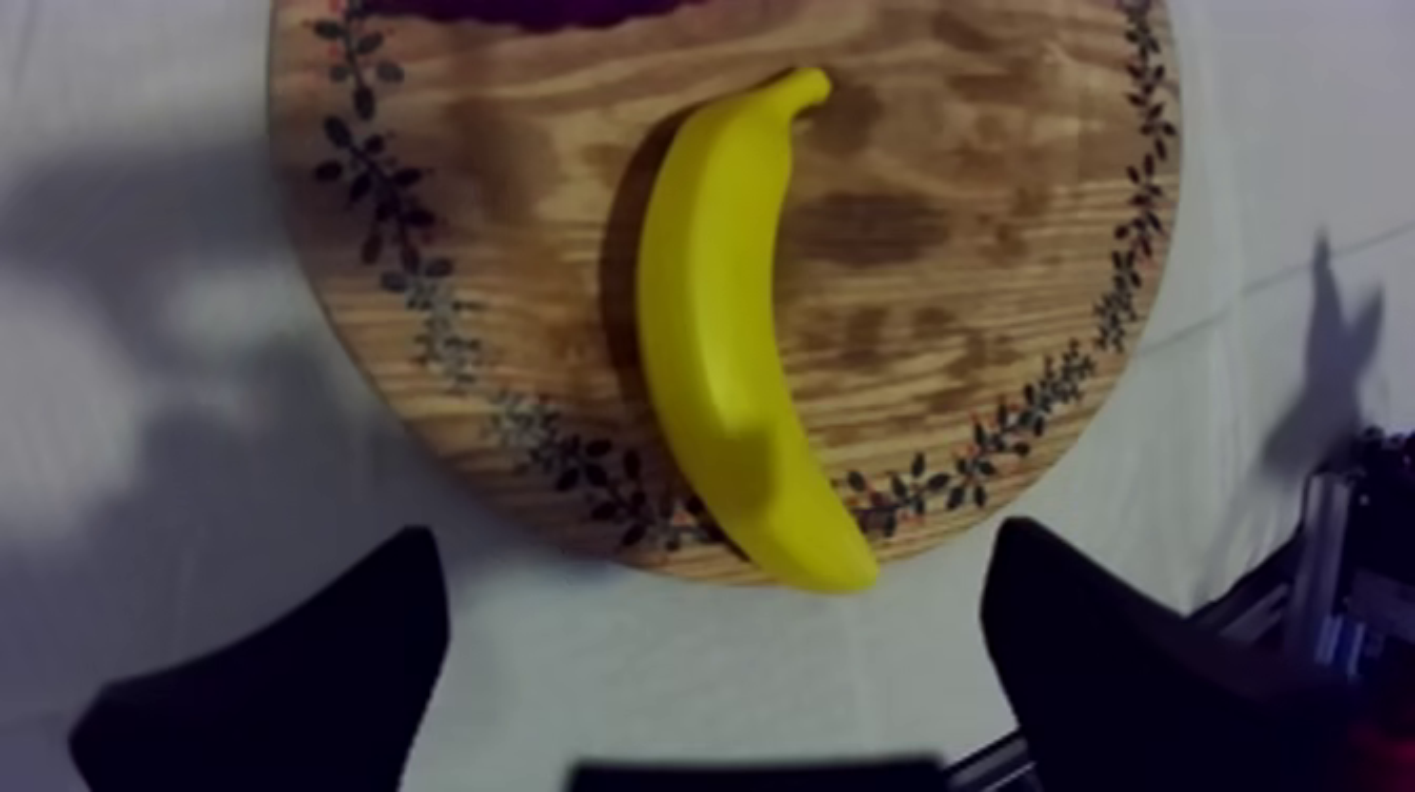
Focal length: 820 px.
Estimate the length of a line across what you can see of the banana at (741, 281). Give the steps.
True span ~ 13.5 cm
Edge pixels: (723, 99), (770, 574)
Apparent span = sqrt((770 - 723)**2 + (574 - 99)**2) = 477 px
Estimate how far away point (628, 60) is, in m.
0.224
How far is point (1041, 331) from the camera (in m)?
0.278
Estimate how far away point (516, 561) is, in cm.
24.0
